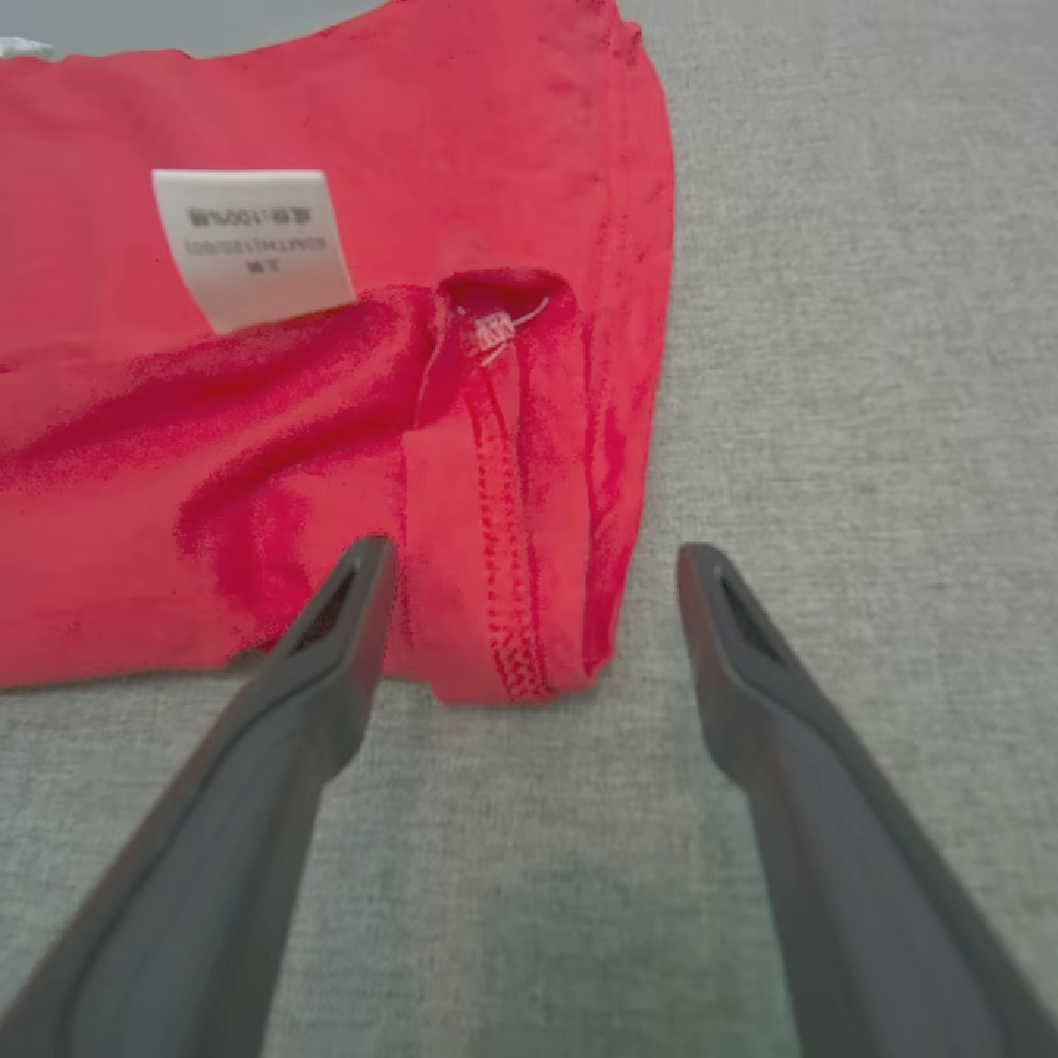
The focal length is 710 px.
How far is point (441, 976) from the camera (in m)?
0.104
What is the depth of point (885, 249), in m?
0.158
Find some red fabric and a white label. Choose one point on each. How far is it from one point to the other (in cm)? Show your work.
Red fabric: pixel (15, 482), depth ≈ 15.1 cm
White label: pixel (250, 225), depth ≈ 10.8 cm
Offset across the image ≈ 7.8 cm
Depth offset = 15.1 - 10.8 = 4.3 cm
Distance = √(offset across the image² + depth offset²) = √(7.8² + 4.3²) = 8.9 cm
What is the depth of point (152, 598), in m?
0.133
